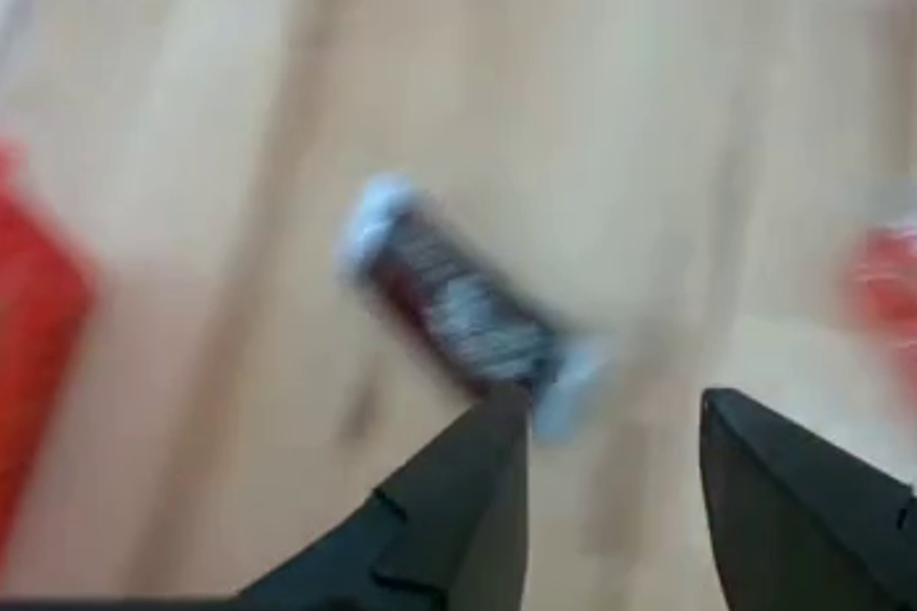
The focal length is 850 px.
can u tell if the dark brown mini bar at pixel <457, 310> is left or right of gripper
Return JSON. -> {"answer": "left"}
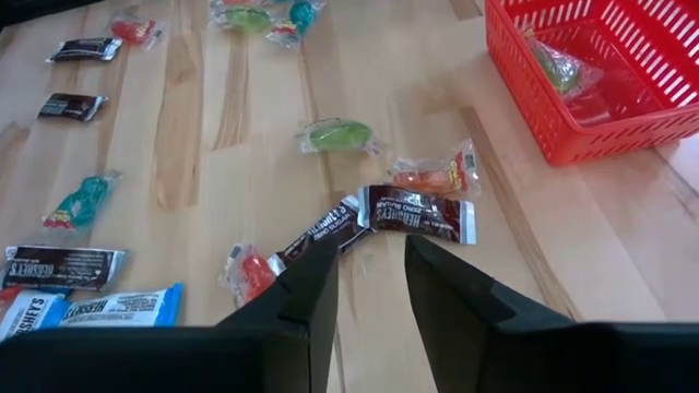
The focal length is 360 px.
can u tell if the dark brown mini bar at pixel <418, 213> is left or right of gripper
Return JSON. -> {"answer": "right"}
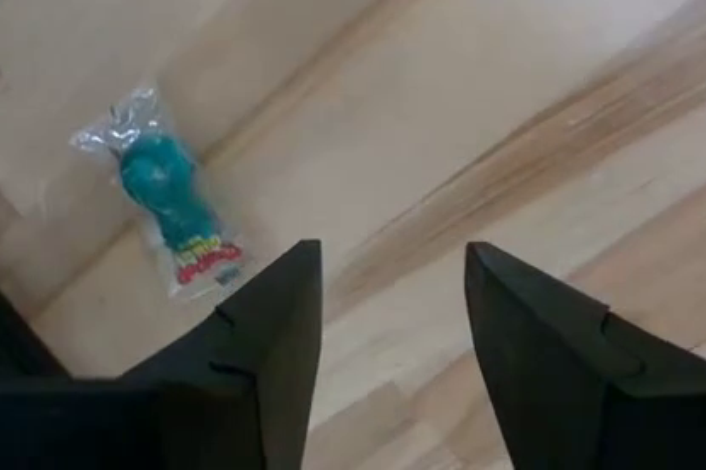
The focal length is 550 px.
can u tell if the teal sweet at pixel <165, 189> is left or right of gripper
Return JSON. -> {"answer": "left"}
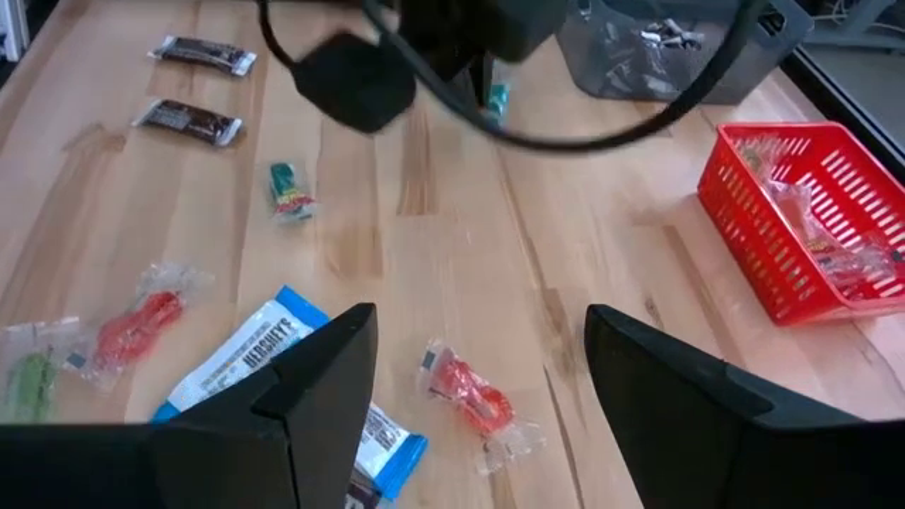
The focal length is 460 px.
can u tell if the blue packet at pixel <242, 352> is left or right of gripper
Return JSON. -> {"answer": "left"}
